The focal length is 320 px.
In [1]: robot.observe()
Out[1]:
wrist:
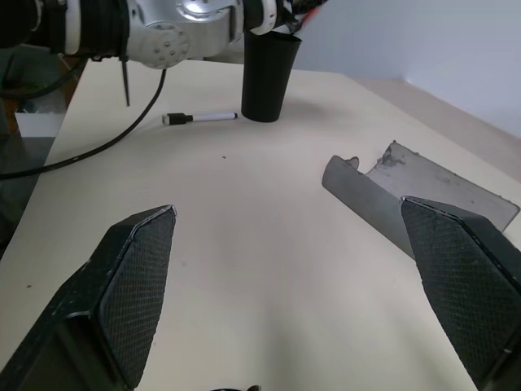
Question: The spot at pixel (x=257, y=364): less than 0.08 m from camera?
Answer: Nope

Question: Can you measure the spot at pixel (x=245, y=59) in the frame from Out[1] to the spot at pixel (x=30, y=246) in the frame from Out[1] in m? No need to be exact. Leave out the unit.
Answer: 0.34

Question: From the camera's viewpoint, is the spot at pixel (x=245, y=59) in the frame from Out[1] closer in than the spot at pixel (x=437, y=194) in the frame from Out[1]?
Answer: Nope

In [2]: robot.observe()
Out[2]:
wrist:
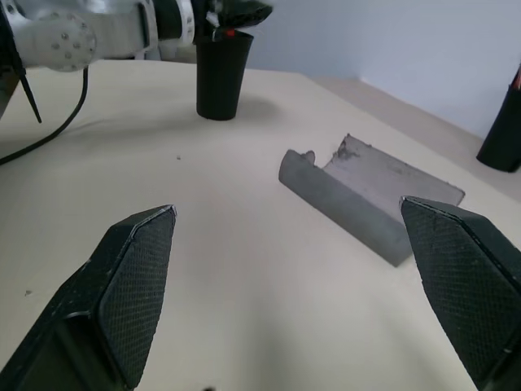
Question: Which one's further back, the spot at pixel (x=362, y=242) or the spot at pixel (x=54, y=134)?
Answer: spot at pixel (x=54, y=134)

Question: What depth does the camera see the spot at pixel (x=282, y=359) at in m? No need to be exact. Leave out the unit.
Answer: 0.18

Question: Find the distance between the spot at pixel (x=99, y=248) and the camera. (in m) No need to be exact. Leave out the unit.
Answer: 0.07

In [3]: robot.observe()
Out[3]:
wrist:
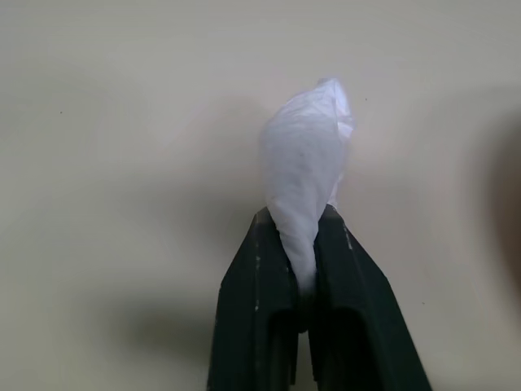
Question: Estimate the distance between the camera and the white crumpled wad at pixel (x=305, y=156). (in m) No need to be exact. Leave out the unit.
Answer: 0.07

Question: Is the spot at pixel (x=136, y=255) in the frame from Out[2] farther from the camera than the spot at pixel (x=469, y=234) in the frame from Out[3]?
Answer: Nope

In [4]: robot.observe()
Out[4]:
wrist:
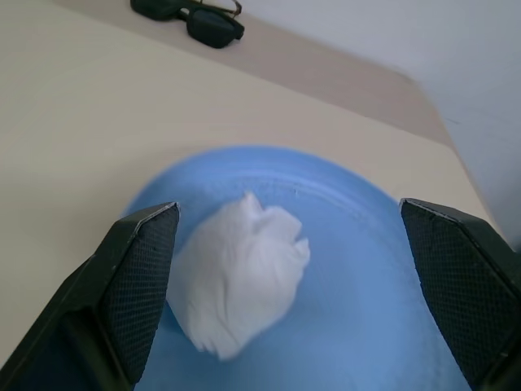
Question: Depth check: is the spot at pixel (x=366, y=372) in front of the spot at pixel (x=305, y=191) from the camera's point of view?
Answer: Yep

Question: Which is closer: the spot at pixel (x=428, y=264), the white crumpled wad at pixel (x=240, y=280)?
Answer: spot at pixel (x=428, y=264)

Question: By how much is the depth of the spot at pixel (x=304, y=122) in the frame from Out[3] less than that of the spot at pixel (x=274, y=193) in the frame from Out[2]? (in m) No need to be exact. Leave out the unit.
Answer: 0.25

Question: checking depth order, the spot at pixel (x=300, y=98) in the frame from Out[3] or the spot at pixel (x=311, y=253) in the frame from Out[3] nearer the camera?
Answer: spot at pixel (x=311, y=253) in the frame from Out[3]

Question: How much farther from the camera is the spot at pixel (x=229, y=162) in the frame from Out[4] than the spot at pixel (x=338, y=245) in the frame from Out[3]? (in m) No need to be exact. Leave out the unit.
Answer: 0.15

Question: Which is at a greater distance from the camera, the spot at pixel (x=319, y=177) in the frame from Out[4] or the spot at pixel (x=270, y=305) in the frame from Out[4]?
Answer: spot at pixel (x=319, y=177) in the frame from Out[4]

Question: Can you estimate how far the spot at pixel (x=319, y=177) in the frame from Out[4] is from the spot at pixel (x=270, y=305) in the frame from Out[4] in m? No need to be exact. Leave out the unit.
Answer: 0.11

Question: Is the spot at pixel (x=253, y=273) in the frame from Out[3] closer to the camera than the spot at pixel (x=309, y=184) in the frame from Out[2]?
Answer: Yep

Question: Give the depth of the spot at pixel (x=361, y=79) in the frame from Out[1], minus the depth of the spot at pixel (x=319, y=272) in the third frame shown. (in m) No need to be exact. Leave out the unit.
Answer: 0.74

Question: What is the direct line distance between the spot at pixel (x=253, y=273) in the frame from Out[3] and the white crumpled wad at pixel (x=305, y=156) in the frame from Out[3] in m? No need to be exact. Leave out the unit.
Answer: 0.03

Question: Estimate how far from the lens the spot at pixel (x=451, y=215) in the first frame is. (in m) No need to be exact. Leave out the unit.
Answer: 0.08

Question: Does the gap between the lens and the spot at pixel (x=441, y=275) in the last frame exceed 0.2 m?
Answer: Nope

